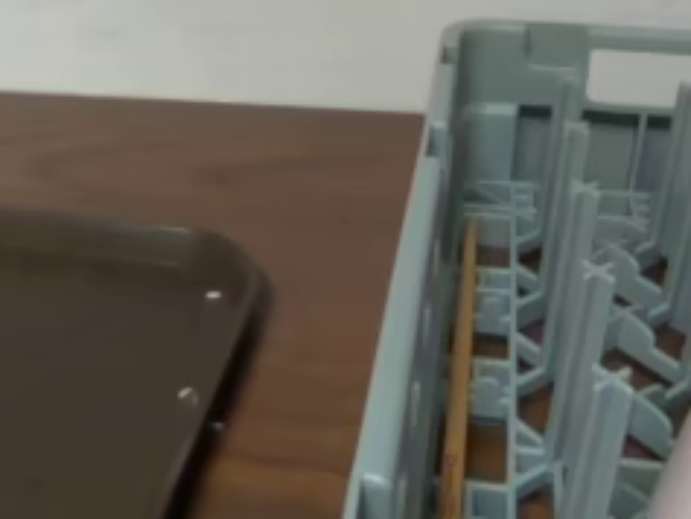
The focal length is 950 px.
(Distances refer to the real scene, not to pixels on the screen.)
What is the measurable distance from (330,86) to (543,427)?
0.33m

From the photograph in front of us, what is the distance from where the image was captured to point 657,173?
1.614 feet

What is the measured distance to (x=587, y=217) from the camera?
0.34 m

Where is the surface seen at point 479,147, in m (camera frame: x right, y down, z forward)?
(0.069, -0.058, 0.488)

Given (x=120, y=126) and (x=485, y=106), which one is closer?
(x=485, y=106)

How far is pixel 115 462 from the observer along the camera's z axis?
0.34 metres

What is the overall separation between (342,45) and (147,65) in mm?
132

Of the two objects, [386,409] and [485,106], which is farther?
[485,106]

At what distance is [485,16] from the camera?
1.914ft

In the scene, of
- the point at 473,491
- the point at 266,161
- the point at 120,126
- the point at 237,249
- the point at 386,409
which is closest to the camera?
the point at 386,409

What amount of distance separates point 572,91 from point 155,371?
0.24 metres

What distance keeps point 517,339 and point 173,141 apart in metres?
0.28

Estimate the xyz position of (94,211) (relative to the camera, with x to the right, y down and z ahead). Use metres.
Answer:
(-0.135, -0.026, 0.504)

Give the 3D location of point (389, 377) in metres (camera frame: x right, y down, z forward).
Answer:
(0.011, 0.029, 0.237)

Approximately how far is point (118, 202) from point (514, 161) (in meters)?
0.21

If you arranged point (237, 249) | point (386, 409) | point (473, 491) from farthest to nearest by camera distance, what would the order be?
point (237, 249), point (473, 491), point (386, 409)

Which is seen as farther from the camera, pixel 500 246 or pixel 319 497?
pixel 500 246

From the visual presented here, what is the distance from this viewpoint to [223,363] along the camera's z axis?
382mm

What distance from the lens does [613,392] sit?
244mm

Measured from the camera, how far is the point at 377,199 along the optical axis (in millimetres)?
519

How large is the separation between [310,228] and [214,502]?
19.4 cm

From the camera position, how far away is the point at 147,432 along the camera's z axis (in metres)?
0.35

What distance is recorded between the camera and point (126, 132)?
590 mm
